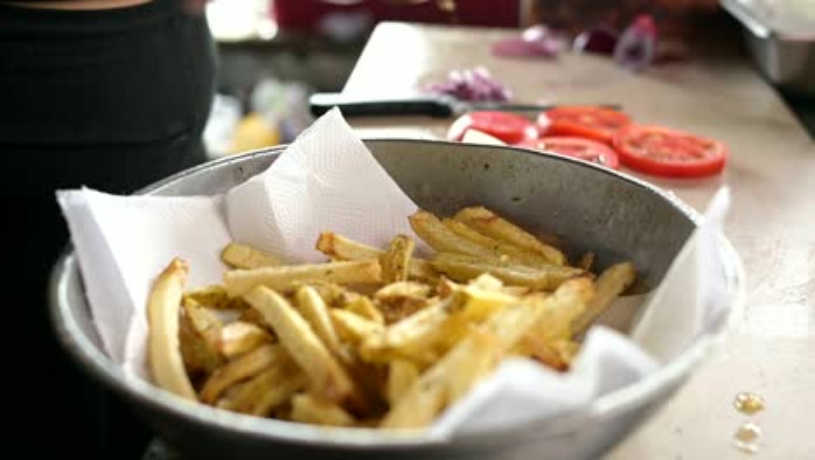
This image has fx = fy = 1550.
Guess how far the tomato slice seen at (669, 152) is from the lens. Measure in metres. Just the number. 0.941
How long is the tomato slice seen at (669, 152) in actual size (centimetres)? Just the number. 6.8
